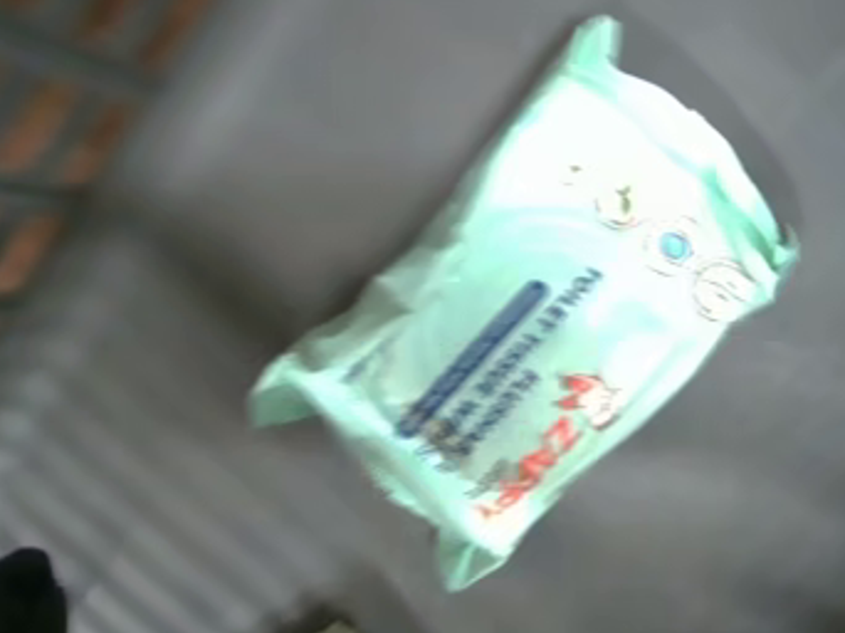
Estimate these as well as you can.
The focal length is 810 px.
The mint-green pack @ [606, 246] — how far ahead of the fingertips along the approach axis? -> 0.10 metres or so.
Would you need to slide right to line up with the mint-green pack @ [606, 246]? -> yes
